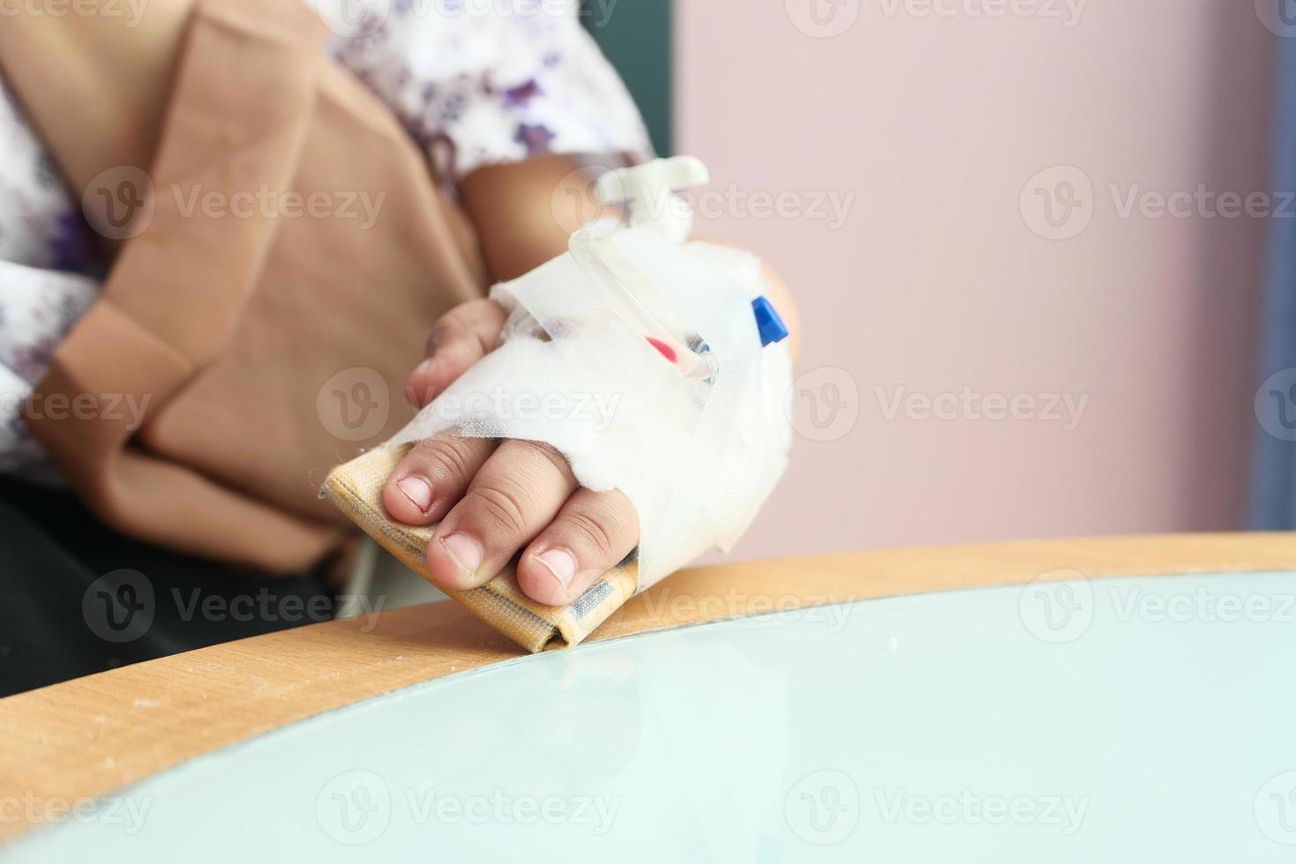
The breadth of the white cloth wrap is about 7.0 cm.
